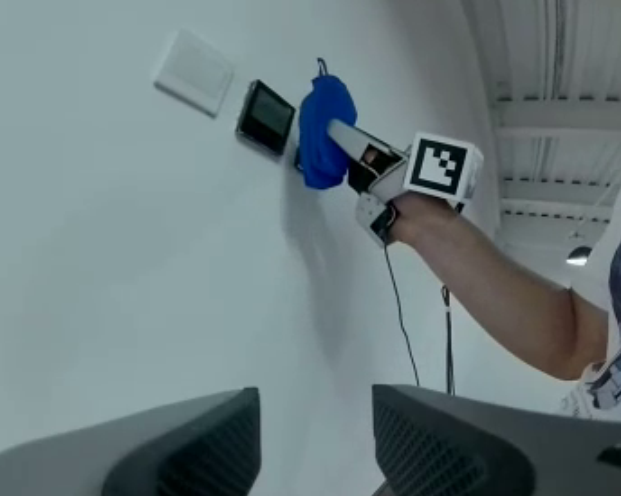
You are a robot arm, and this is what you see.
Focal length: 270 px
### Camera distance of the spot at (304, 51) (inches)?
17.1 in

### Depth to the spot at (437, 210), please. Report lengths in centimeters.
29.8 cm

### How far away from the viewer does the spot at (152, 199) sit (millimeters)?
276 mm

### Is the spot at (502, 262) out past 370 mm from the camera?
no

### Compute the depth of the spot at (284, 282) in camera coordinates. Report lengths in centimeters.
43.9 cm

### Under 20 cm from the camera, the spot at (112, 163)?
no

